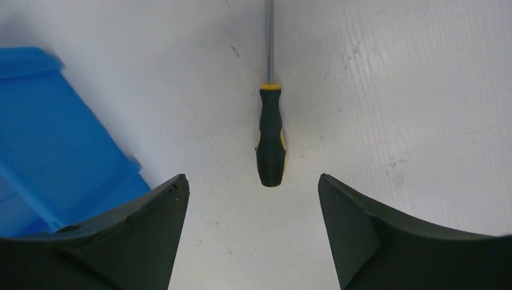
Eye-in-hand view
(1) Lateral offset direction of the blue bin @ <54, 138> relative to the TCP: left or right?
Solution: left
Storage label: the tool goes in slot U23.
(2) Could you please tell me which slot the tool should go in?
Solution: Slot U23
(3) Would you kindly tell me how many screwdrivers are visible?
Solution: There is one screwdriver.
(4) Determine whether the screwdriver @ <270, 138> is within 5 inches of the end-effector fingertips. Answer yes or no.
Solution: Yes
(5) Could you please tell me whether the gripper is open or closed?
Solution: The gripper is open.
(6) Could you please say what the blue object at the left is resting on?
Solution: The pale, whitish surface
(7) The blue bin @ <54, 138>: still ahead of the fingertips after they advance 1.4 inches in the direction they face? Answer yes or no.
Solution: Yes
